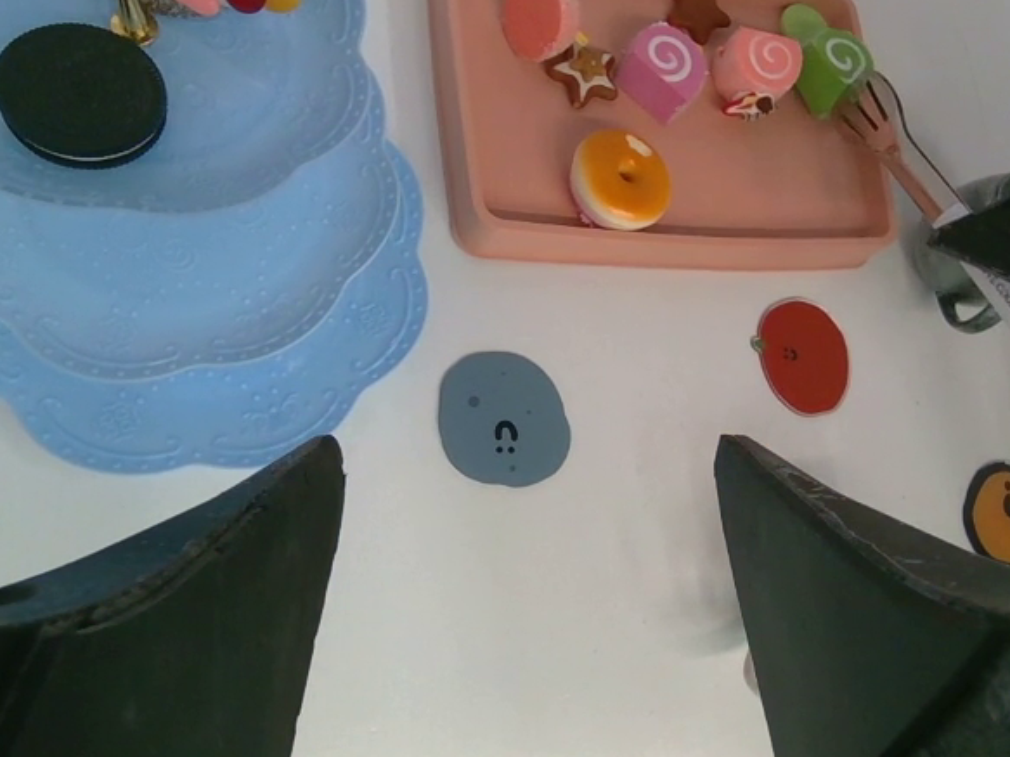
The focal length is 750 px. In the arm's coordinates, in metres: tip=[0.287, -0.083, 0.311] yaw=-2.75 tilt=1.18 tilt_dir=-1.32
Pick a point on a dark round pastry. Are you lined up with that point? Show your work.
Dark round pastry: at (77, 78)
Going straight down, the gripper lands at: (371, 531)
Error right in the image ≈ -0.118 m
Error up in the image ≈ 0.121 m
Image right, in the arm's axes = (cos(yaw), sin(yaw)) = (cos(-2.75), sin(-2.75)) = (-0.924, -0.382)
Image up, in the arm's axes = (-sin(yaw), cos(yaw)) = (0.382, -0.924)
Move = error right * image right + error up * image up = -0.118 * (-0.924, -0.382) + 0.121 * (0.382, -0.924) = (0.155, -0.067) m
New position = tip + move = (0.287, -0.083) + (0.155, -0.067) = (0.442, -0.150) m
Length of the move = sqrt(0.155^2 + (-0.067)^2) = 0.169 m
Lined up (within 0.02 m)? 0.169 >= 0.02, so no
